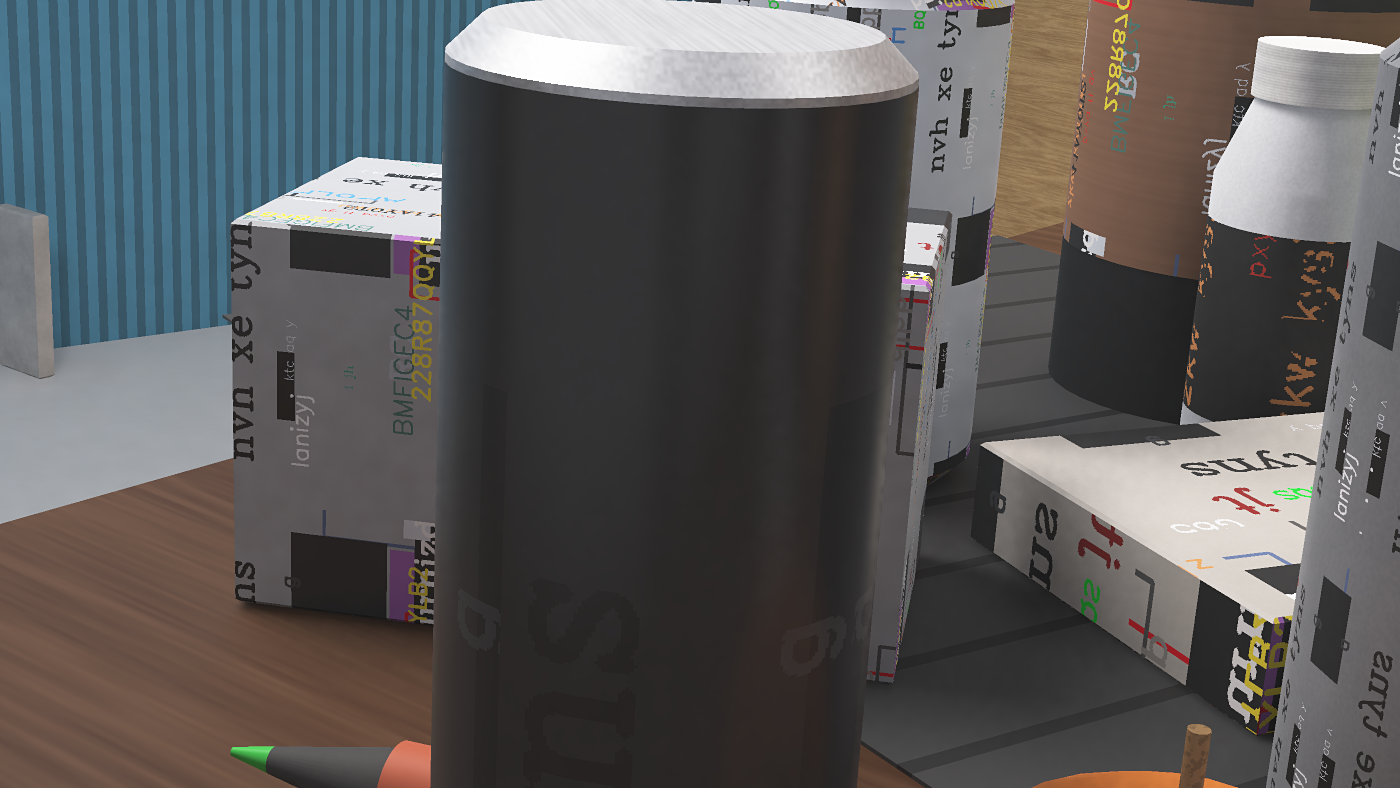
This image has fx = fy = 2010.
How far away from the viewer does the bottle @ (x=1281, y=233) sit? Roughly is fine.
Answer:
It's about 47 cm away.
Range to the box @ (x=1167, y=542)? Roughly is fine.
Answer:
Roughly 39 cm.
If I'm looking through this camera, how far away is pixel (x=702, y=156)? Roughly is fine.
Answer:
It's about 20 cm away.
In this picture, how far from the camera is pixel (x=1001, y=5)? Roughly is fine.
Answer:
It's about 45 cm away.
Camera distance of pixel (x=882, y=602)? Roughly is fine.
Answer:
That's 37 cm.
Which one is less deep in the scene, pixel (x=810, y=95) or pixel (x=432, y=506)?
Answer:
It looks like pixel (x=810, y=95) is nearer.
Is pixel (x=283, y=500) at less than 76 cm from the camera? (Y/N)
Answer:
Y
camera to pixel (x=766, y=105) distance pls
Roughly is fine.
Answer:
Depth: 20 cm.
